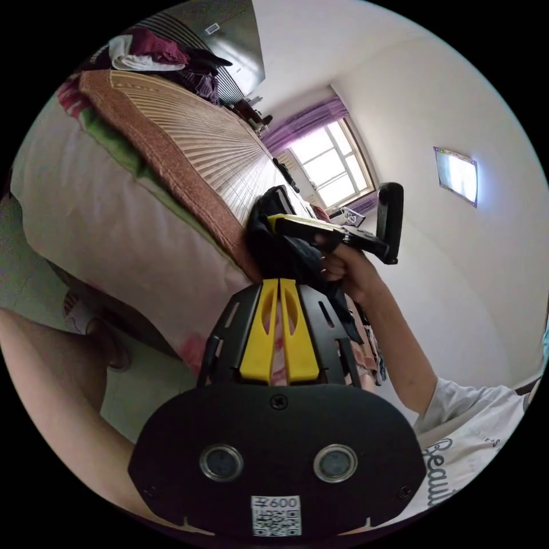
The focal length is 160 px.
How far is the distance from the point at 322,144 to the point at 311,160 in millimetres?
692

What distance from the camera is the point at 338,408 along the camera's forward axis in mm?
43

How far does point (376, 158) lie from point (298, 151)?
2699 millimetres

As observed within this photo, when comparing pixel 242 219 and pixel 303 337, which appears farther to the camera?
pixel 242 219

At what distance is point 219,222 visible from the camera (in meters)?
0.202

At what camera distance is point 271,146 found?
3.920 m

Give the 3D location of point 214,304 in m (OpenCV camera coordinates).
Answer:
(-0.088, 0.032, 0.212)

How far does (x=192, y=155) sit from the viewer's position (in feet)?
0.623

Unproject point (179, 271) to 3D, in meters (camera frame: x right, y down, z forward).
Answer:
(-0.112, -0.011, 0.163)

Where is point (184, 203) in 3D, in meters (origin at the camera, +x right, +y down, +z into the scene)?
(-0.106, -0.088, 0.152)

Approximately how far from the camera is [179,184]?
0.149 m

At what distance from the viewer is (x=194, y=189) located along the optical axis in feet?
0.563

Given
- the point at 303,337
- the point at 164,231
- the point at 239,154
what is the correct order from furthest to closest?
the point at 239,154
the point at 164,231
the point at 303,337

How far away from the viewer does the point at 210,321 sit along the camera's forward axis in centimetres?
22.1

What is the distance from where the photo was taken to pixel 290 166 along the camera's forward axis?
4568 millimetres

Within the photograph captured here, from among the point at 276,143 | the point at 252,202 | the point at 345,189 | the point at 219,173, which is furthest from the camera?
the point at 345,189

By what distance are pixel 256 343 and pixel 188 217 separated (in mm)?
162

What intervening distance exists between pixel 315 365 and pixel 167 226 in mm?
185

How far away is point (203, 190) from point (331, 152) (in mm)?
6356

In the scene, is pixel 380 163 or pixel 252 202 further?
pixel 380 163

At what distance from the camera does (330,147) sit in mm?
4266

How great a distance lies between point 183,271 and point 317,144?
20.525 ft

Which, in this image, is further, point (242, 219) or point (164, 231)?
point (242, 219)
